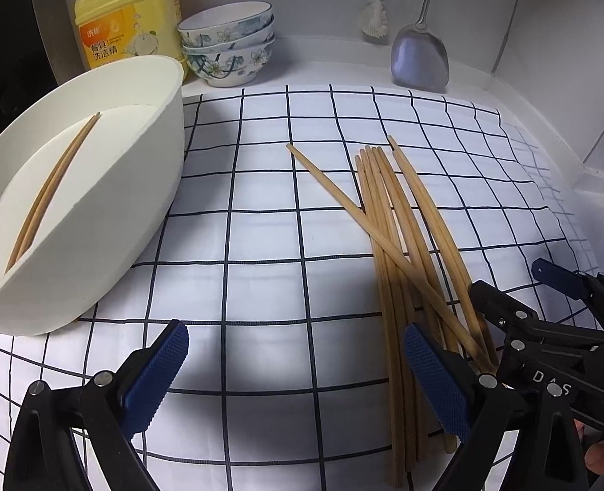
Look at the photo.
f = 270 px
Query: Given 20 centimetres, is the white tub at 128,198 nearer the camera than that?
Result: Yes.
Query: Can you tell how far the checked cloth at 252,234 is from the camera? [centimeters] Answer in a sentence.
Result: I'd estimate 17.5 centimetres.
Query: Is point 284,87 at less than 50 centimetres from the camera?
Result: Yes.
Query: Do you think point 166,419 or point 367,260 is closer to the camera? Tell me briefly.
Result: Point 166,419, I think.
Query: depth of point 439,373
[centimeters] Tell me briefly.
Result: Around 7.6 centimetres.
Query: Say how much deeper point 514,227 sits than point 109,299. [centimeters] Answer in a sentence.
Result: It's 5.1 centimetres farther away.
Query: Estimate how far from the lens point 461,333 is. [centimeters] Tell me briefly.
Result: Approximately 13.9 centimetres.
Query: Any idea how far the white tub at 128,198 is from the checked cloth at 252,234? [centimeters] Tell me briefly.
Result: About 8.3 centimetres.
